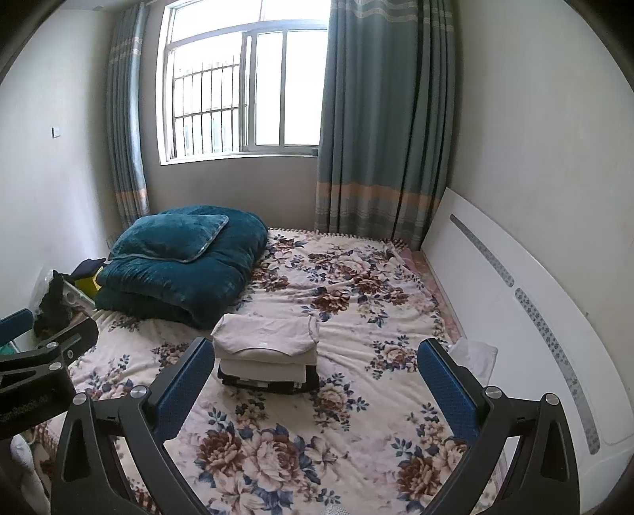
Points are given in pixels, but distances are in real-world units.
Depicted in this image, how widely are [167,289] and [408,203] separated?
4.744ft

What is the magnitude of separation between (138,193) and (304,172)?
1454 millimetres

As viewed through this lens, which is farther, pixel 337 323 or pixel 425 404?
pixel 337 323

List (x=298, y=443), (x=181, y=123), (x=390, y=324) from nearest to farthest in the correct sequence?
(x=298, y=443), (x=390, y=324), (x=181, y=123)

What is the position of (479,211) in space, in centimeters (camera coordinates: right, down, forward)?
(82.5, -27.9, 97.6)

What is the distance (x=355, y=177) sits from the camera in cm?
148.4

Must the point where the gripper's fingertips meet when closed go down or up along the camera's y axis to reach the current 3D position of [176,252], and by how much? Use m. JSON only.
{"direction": "up", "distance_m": 0.107}

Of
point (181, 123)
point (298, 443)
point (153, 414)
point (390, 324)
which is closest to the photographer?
point (153, 414)

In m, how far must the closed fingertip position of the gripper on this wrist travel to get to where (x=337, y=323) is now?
0.840

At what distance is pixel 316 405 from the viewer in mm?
665

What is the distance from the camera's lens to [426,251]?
1473mm

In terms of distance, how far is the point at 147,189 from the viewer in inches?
71.73

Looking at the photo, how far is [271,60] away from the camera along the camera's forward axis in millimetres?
1250

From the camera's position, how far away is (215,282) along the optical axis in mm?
889

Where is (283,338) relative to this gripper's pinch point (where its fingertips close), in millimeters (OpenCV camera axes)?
(-83, 164, 549)

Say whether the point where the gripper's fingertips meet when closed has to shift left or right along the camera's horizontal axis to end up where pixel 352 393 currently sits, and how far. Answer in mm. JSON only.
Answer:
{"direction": "right", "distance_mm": 129}

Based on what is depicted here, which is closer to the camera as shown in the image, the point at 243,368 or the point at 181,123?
the point at 243,368

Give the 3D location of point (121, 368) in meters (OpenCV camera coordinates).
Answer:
(-0.717, 0.378, 0.659)

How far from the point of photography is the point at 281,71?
1.277 meters

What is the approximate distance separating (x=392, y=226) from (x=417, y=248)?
0.781 feet

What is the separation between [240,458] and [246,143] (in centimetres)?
187.6

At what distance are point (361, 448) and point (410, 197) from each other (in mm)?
1426

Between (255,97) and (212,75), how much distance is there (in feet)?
1.653

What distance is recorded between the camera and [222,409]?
2.042ft

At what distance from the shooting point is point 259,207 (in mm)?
1792

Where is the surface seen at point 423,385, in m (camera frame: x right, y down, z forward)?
(0.384, 0.403, 0.712)

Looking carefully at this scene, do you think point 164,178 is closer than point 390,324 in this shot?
No
